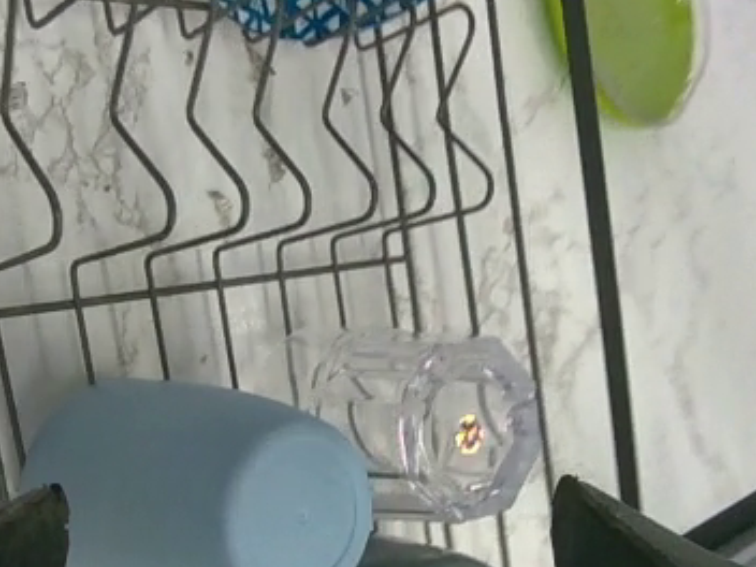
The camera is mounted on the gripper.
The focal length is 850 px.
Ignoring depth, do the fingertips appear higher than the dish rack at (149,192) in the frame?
no
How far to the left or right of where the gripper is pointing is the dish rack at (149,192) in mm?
left 66 mm
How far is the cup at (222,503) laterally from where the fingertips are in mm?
left 23 mm
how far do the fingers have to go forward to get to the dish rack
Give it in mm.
approx. 201 mm
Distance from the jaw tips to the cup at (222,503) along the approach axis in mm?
approx. 37 mm
